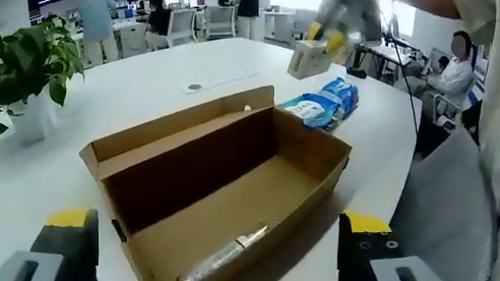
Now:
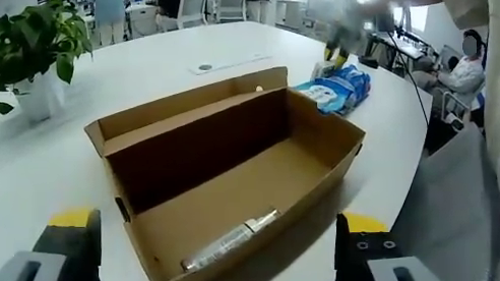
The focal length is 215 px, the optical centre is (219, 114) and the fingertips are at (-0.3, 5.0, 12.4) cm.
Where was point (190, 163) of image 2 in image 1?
[182, 184]
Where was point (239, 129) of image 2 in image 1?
[228, 150]
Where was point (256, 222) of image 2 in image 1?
[247, 238]
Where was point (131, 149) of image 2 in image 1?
[125, 172]
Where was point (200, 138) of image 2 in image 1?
[190, 160]
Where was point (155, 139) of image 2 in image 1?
[148, 163]
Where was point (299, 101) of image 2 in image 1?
[285, 119]
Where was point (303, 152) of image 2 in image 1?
[292, 167]
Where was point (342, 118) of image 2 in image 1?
[329, 134]
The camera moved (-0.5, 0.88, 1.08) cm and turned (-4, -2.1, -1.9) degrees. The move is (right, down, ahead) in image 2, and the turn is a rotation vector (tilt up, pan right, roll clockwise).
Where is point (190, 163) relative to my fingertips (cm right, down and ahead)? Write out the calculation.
Same point in image 1: (182, 184)
Lens distortion: small
Without the rotation = (182, 184) rotated by (4, 2.1, 1.9) degrees = (189, 166)
Shift in y = 166 - 163 = 3 px, too small to triangulate
Estimated depth ≈ 28.1 cm
Right of the camera = (x - centre x) · depth / focal length = (190 - 219) · 28.1 / 215 = -3.8 cm
Down from the camera = (y - centre y) · depth / focal length = (163 - 114) · 28.1 / 215 = 6.4 cm
Offset = (right, down, depth) - fingertips = (-3.8, 6.4, 28.1) - (-0.3, 5.0, 12.4) = (-3.5, 1.4, 15.7) cm
Between the fingers? no
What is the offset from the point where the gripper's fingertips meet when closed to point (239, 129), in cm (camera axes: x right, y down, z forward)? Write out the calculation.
Same point in image 1: (228, 150)
Lens distortion: small
Without the rotation = (228, 150) rotated by (4, 2.1, 1.9) degrees = (235, 135)
Shift in y = 135 - 129 = 6 px, too small to triangulate
Estimated depth ≈ 31.0 cm
Right of the camera = (x - centre x) · depth / focal length = (239 - 219) · 31.0 / 215 = 2.9 cm
Down from the camera = (y - centre y) · depth / focal length = (129 - 114) · 31.0 / 215 = 2.2 cm
Offset = (right, down, depth) - fingertips = (2.9, 2.2, 31.0) - (-0.3, 5.0, 12.4) = (3.2, -2.8, 18.6) cm
Between the fingers? no
